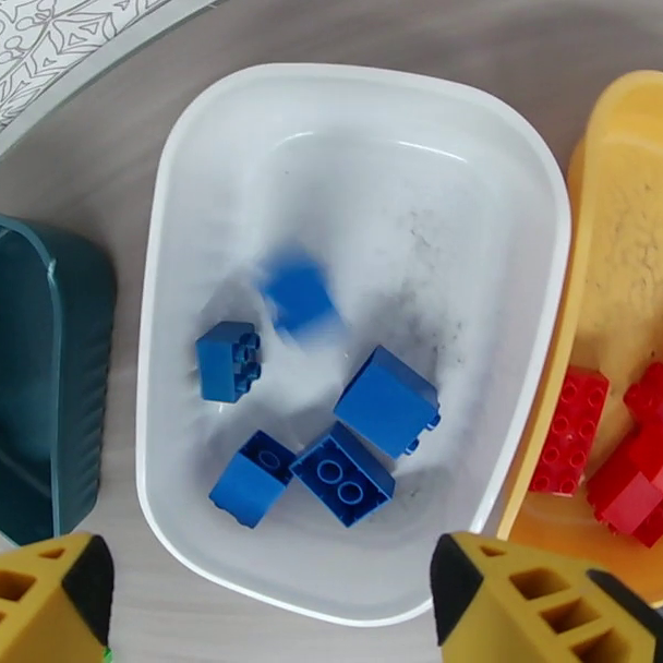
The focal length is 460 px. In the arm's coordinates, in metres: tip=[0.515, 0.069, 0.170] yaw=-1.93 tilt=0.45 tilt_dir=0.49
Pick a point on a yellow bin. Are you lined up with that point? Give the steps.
Yellow bin: pixel (643, 167)
Going straight down, the gripper lands at: (373, 402)
Offset right in the picture ≈ 0.142 m
Offset up in the picture ≈ 0.119 m
Picture right, in the arm's axes = (cos(yaw), sin(yaw)) = (cos(-1.93), sin(-1.93)) = (-0.352, -0.936)
Picture up, in the arm's axes = (-sin(yaw), cos(yaw)) = (0.936, -0.352)
Move = offset right × picture right + offset up × picture up = 0.142 × (-0.352, -0.936) + 0.119 × (0.936, -0.352) = (0.061, -0.175) m
Goal = tip + move = (0.515, 0.069) + (0.061, -0.175) = (0.576, -0.106) m
Length of the move = √(0.061² + (-0.175)²) = 0.185 m
Lined up (within 0.02 m)? 0.185 ≥ 0.02, so no
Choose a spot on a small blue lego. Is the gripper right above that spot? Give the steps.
Small blue lego: pixel (256, 474)
Going straight down, the gripper lands at: (373, 402)
Offset right in the picture ≈ -0.058 m
Offset up in the picture ≈ -0.046 m
Picture right, in the arm's axes = (cos(yaw), sin(yaw)) = (cos(-1.93), sin(-1.93)) = (-0.352, -0.936)
Picture up, in the arm's axes = (-sin(yaw), cos(yaw)) = (0.936, -0.352)
Move = offset right × picture right + offset up × picture up = -0.058 × (-0.352, -0.936) + (-0.046) × (0.936, -0.352) = (-0.023, 0.070) m
Goal = tip + move = (0.515, 0.069) + (-0.023, 0.070) = (0.492, 0.139) m
Length of the move = √((-0.023)² + 0.070²) = 0.074 m
Lined up (within 0.02 m)? 0.074 ≥ 0.02, so no
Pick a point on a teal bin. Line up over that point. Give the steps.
Teal bin: pixel (20, 296)
Going straight down, the gripper lands at: (373, 402)
Offset right in the picture ≈ -0.260 m
Offset up in the picture ≈ 0.040 m
Picture right, in the arm's axes = (cos(yaw), sin(yaw)) = (cos(-1.93), sin(-1.93)) = (-0.352, -0.936)
Picture up, in the arm's axes = (-sin(yaw), cos(yaw)) = (0.936, -0.352)
Move = offset right × picture right + offset up × picture up = -0.260 × (-0.352, -0.936) + 0.040 × (0.936, -0.352) = (0.129, 0.229) m
Goal = tip + move = (0.515, 0.069) + (0.129, 0.229) = (0.644, 0.298) m
Length of the move = √(0.129² + 0.229²) = 0.263 m
Already lined up (within 0.02 m)? 0.263 ≥ 0.02, so no
